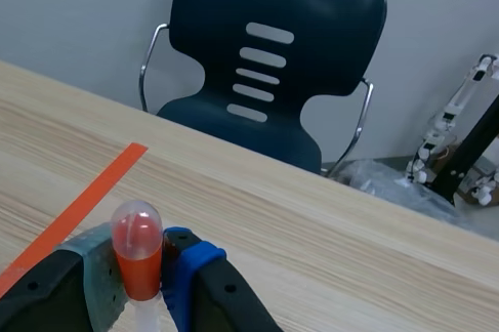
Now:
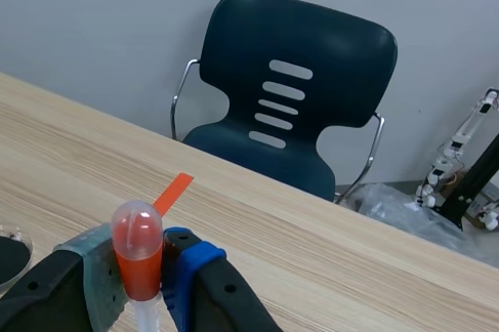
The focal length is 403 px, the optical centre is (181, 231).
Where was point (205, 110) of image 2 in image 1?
[179, 82]
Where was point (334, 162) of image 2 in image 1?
[320, 136]
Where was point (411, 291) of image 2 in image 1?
[409, 277]
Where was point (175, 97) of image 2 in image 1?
[143, 67]
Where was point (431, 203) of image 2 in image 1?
[423, 179]
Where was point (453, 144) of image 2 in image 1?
[445, 116]
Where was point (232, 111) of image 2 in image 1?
[208, 82]
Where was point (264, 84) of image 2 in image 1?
[242, 50]
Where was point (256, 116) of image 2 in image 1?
[234, 87]
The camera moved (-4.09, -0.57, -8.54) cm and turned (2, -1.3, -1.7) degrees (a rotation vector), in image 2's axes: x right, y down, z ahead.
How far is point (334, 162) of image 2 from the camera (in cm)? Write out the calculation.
In image 1: (320, 136)
Lens distortion: small
With the camera's turn undone = (320, 136) rotated by (-2, 1.3, 1.7) degrees = (332, 154)
Parallax in y = 154 - 162 = -8 px, too small to triangulate
Depth ≈ 152.1 cm
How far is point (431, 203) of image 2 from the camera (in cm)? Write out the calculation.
In image 1: (423, 179)
Lens distortion: small
With the camera's turn undone = (423, 179) rotated by (-2, 1.3, 1.7) degrees = (436, 200)
Parallax in x = 436 - 431 = 5 px, too small to triangulate
Depth ≈ 160.9 cm
